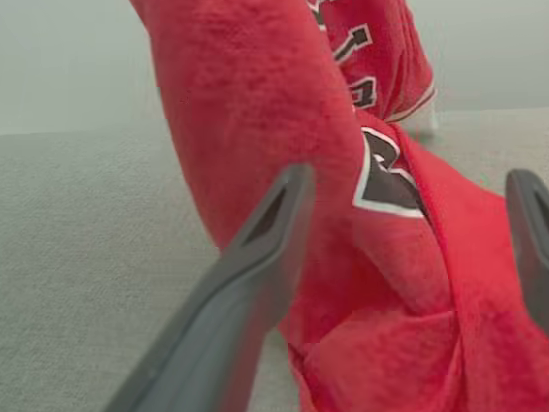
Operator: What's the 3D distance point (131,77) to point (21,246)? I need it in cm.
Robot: 57.7 centimeters
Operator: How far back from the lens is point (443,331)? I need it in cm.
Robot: 16.4 centimeters
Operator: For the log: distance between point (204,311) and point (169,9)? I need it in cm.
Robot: 9.2 centimeters
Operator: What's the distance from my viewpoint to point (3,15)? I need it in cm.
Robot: 91.6 centimeters
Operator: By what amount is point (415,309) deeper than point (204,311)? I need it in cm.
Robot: 8.9 centimeters
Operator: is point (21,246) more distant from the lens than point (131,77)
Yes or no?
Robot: no
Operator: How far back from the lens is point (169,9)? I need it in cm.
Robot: 13.9 centimeters
